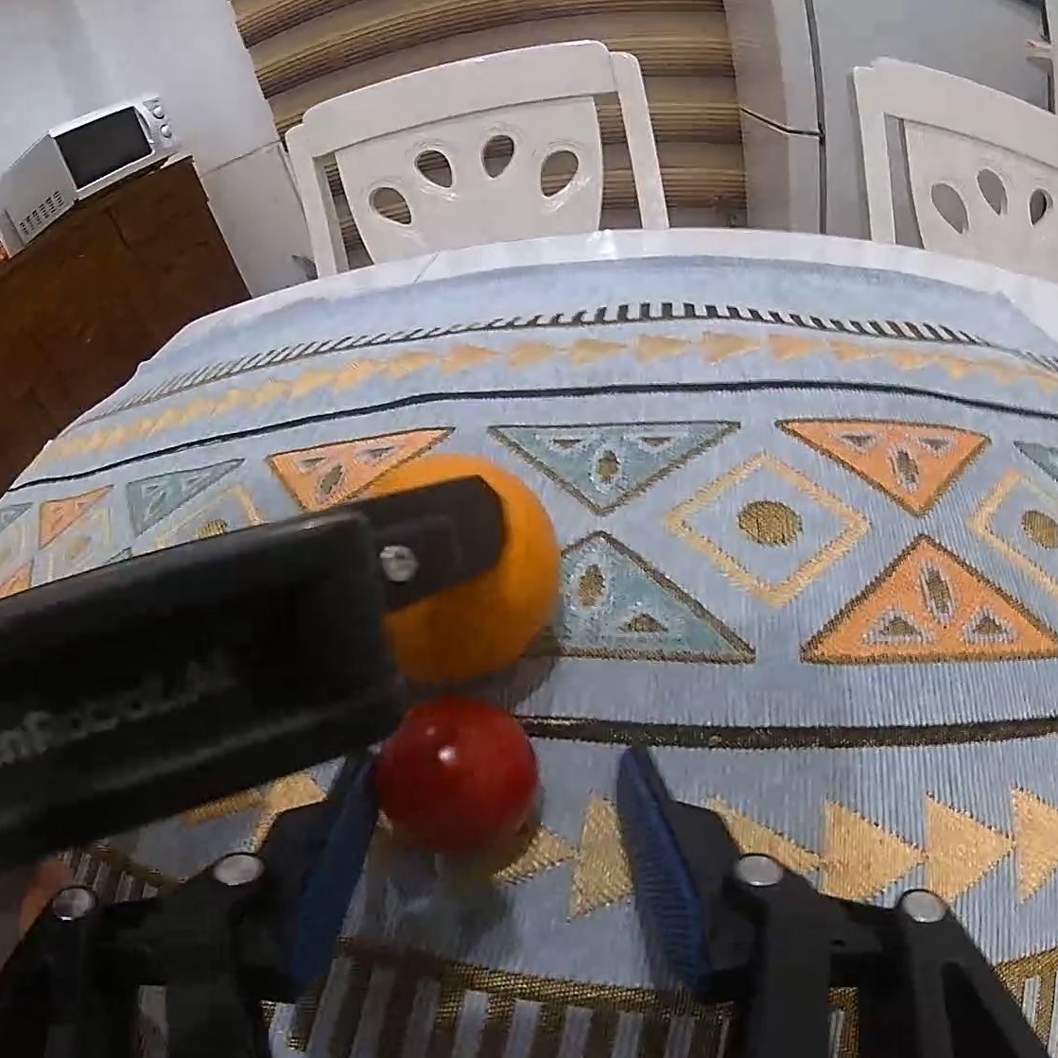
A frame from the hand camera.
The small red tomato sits 4 inches from the camera.
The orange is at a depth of 5 inches.
